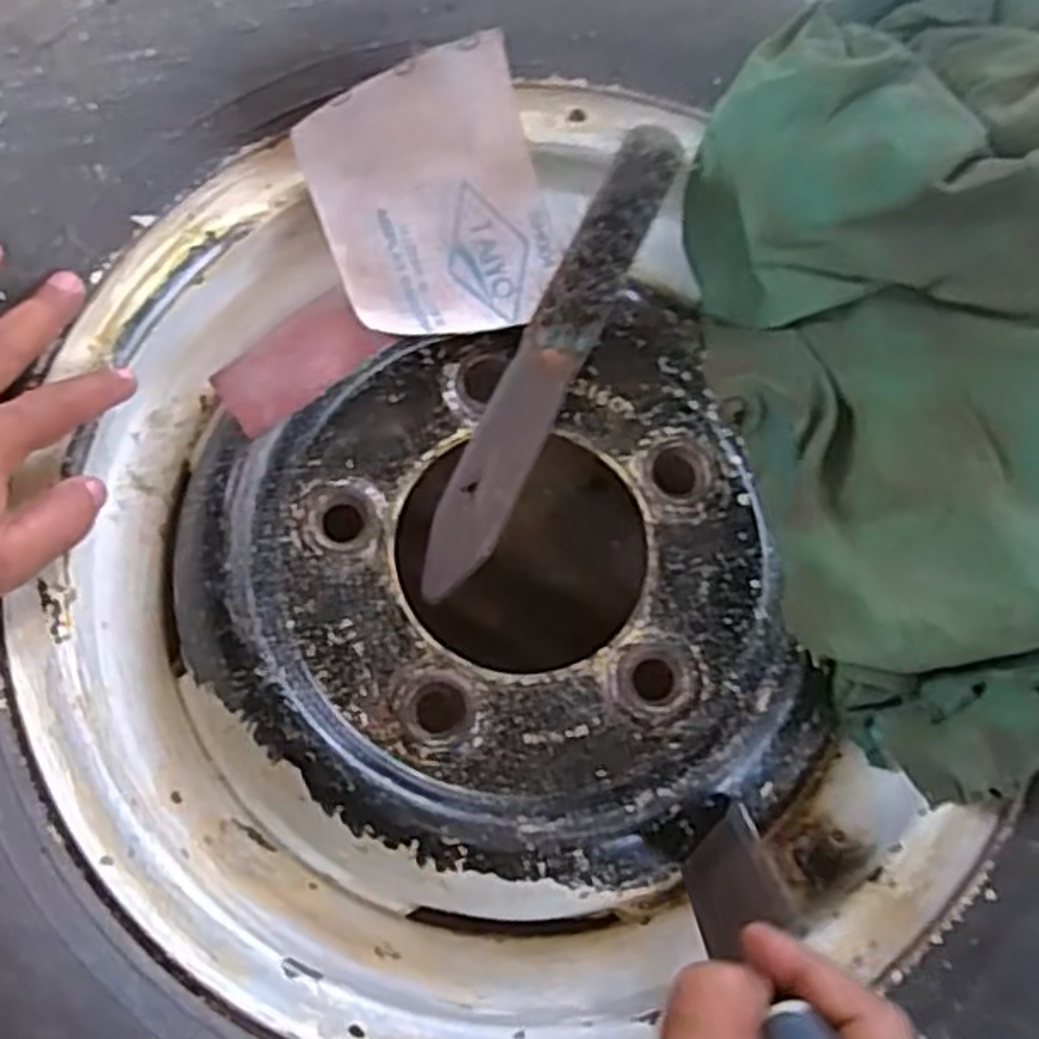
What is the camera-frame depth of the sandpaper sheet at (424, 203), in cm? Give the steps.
Edges: (418, 53), (496, 331)
Actual size across the line of sight ≈ 13.0 cm
Size in pixels = √((496 - 418)² + (331 - 53)²) = 289 px
Focal length ≈ 1000 px
Depth = focal length × actual size / size in pixels = 1000 × 13.0 / 289 = 45.0 cm
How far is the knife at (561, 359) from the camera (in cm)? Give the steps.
Edges: (662, 127), (427, 603)
Actual size across the line of sight ≈ 23.0 cm
Size in pixels = √((662 - 427)² + (603 - 127)²) = 531 px
Depth = focal length × actual size / size in pixels = 1000 × 23.0 / 531 = 43.3 cm
